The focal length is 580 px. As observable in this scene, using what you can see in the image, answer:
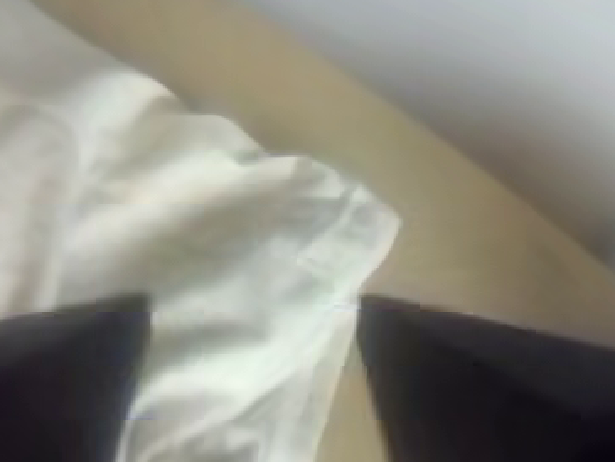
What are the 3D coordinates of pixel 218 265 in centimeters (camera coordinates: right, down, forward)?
(-3.1, 1.2, 19.9)

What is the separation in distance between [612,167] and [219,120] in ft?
1.306

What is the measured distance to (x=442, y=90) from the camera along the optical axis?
0.504m

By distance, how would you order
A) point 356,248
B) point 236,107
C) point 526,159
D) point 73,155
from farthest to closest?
point 526,159 → point 236,107 → point 356,248 → point 73,155

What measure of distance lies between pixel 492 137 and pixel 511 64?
0.074 m

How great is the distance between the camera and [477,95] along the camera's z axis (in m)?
0.493

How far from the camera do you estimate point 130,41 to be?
1.030 feet

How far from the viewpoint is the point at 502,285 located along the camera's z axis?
13.12 inches

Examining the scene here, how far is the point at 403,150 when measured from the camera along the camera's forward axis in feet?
1.216

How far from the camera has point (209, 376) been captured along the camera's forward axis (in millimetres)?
180

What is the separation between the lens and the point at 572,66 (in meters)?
0.441

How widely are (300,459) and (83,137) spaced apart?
0.483 feet

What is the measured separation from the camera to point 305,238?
224 mm

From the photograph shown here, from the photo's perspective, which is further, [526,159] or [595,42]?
[526,159]

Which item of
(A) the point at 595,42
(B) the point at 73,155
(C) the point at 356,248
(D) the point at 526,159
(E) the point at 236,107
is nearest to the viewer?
(B) the point at 73,155

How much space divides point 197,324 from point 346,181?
0.346ft

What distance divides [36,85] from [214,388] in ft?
0.451

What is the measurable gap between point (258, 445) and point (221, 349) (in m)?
0.046

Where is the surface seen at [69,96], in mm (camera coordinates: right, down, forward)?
(-94, -52, 211)

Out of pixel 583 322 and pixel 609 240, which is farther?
pixel 609 240

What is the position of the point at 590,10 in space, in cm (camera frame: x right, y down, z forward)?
(23.4, -17.0, 40.6)

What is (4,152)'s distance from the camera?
18.6 centimetres

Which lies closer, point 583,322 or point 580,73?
point 583,322
